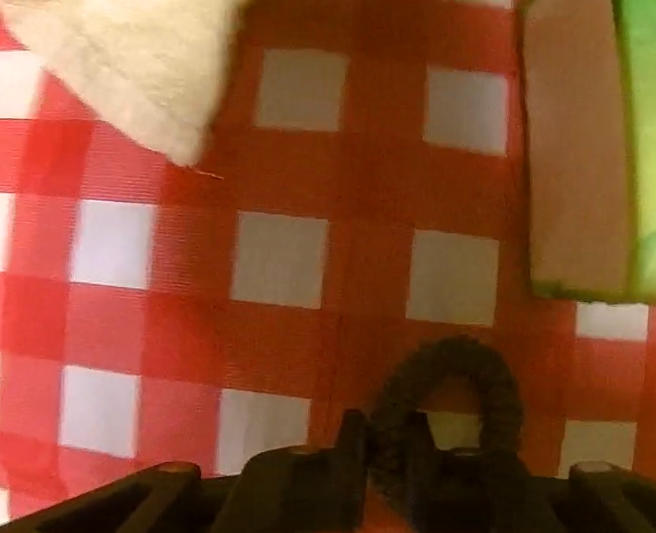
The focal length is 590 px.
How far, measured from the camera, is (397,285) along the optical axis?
6.66 inches

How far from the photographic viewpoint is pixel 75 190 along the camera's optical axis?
17.6cm

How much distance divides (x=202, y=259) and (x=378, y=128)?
0.065 metres

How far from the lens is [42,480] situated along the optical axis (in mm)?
171

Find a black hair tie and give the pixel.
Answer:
(457, 384)

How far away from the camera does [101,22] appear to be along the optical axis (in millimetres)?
156

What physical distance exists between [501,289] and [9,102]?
0.176m

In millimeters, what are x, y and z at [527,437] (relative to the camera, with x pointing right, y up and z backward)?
(59, -51, -164)

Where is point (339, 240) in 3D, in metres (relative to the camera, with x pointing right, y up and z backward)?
(0.003, 0.008, -0.171)

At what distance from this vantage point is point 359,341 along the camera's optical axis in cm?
16.9

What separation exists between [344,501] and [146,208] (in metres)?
0.115

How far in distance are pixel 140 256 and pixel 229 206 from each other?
0.032 m

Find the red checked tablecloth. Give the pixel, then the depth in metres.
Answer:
(10,272), 0.176 metres

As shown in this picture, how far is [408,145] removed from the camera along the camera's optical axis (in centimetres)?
17.2

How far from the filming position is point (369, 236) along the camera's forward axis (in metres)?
0.170

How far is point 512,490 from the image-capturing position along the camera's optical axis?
0.083 meters
